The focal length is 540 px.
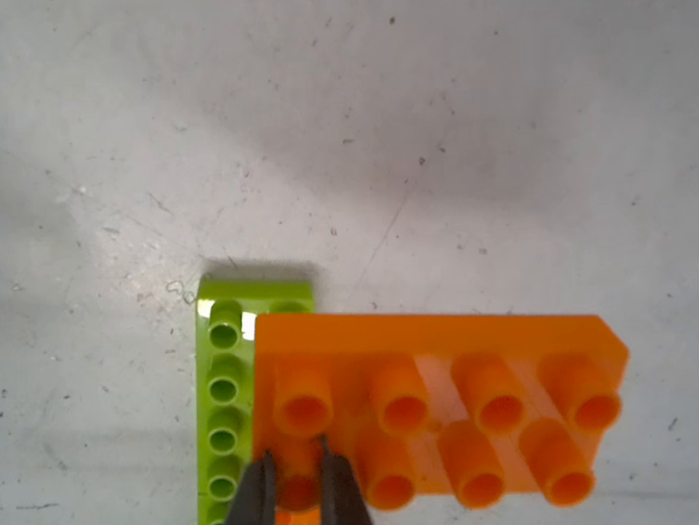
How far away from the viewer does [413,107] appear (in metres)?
0.136

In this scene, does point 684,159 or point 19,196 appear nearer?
point 19,196

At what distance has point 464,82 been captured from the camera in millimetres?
135

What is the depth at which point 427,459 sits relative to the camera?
103 millimetres

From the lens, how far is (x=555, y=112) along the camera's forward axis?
0.465 feet

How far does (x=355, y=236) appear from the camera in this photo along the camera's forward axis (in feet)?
0.490

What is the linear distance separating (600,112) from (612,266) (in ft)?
0.143

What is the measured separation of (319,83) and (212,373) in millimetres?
77

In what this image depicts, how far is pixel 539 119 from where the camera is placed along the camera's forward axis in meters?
0.142

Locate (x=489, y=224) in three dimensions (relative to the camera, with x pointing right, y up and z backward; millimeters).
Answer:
(38, 11, -153)

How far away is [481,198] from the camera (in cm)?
14.9

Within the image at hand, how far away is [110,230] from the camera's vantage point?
0.139 m

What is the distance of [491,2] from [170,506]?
0.557 feet

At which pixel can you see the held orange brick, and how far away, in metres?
[441, 409], 0.100 metres

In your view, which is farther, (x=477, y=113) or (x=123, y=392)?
(x=123, y=392)

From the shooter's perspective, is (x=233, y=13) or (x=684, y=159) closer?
(x=233, y=13)

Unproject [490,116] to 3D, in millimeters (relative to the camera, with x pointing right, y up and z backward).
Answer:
(36, 36, -140)

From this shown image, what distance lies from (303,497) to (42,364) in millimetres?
99
